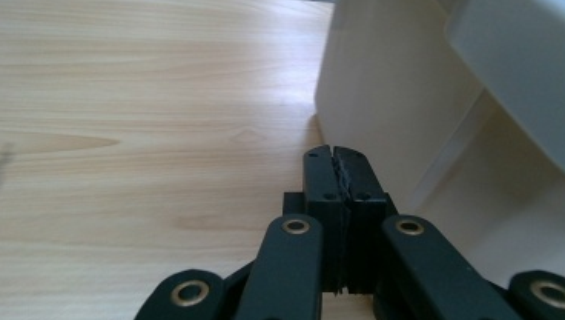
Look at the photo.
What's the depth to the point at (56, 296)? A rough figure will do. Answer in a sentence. By my estimate, the point at (56, 296) is 138 millimeters from the camera.
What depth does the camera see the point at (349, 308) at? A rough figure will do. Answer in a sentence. The distance between the lens and the point at (349, 308) is 149 millimeters.
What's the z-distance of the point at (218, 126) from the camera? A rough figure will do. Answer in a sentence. The distance from the camera to the point at (218, 126) is 212 millimeters.
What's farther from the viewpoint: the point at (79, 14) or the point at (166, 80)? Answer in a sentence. Comparing the point at (79, 14) with the point at (166, 80), the object at greater depth is the point at (79, 14).
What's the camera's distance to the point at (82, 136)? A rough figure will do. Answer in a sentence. The point at (82, 136) has a depth from the camera of 193 millimeters.
